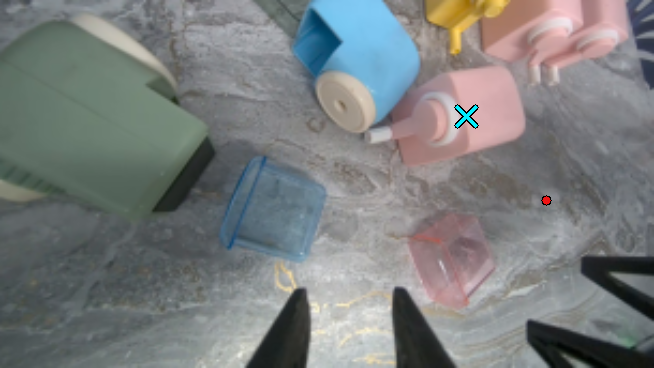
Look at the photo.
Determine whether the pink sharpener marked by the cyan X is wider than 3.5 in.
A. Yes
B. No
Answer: B. No
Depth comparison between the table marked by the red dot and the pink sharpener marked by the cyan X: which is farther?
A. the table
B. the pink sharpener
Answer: A. the table
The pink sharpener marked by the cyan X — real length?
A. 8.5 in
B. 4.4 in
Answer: B. 4.4 in
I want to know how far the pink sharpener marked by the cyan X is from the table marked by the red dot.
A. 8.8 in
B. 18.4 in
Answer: A. 8.8 in
